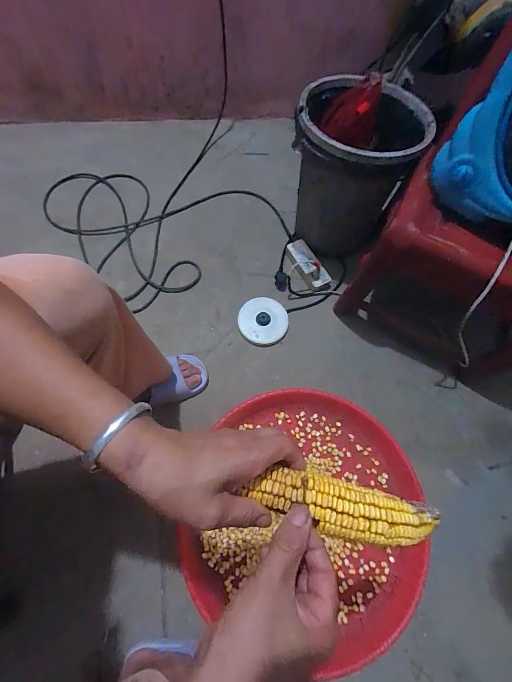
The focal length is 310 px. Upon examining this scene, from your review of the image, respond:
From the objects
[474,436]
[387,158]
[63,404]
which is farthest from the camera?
[474,436]

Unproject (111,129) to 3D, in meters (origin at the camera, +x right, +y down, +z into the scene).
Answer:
(-0.459, -0.673, 0.960)

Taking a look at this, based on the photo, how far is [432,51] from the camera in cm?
79.6

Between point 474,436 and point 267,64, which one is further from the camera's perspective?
point 267,64

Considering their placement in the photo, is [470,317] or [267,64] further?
[267,64]

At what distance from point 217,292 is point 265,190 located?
383 millimetres

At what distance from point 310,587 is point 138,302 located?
70.7 centimetres

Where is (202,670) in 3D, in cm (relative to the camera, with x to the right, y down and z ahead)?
(-3.2, 19.8, 18.9)

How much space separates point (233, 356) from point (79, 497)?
44.7 cm

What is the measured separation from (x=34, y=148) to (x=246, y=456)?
3.951ft

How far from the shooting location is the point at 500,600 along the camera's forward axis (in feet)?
2.005

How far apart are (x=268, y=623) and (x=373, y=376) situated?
0.628 metres

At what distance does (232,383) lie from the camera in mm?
745

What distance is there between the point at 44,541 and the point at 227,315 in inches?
23.62

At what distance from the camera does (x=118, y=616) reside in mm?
578

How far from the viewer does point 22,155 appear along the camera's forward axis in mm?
945

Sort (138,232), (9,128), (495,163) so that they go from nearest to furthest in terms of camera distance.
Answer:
(495,163) < (138,232) < (9,128)

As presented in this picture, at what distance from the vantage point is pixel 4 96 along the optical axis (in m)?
0.928

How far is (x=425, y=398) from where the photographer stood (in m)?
0.727

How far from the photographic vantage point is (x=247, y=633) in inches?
7.79

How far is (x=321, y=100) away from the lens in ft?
2.261

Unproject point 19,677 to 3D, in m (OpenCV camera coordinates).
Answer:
(-0.394, 0.560, 0.517)

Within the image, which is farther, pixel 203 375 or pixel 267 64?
pixel 267 64
